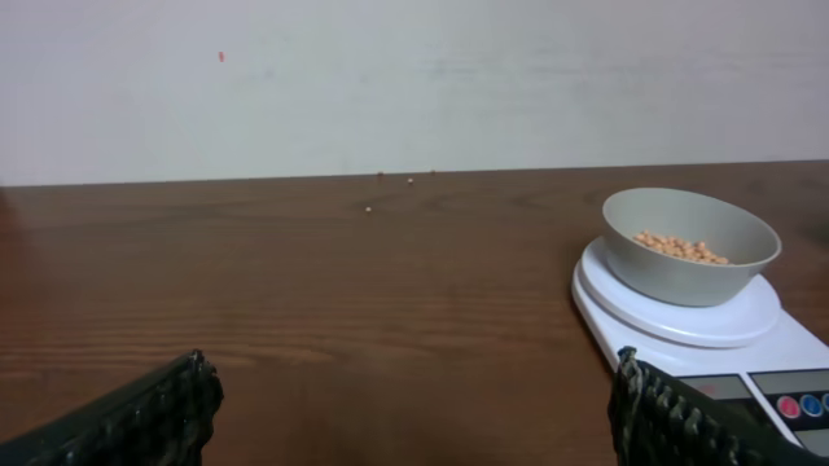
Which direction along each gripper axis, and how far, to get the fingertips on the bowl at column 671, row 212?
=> right 8.7 inches; down 2.8 inches; forward 10.4 inches
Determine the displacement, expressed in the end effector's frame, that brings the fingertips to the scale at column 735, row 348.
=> right 8.6 inches; down 4.9 inches; forward 6.0 inches
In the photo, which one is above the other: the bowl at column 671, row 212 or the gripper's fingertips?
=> the bowl at column 671, row 212
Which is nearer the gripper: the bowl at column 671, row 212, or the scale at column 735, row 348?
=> scale
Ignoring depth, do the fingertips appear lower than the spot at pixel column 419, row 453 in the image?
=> no
